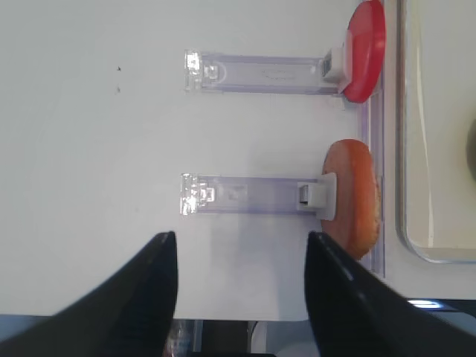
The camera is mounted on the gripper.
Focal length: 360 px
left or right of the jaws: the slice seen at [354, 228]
right

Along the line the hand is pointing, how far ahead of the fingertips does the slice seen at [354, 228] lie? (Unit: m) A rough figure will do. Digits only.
0.11

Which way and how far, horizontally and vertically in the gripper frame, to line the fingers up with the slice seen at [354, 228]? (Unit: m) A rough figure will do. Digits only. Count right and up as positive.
(0.08, -0.06)

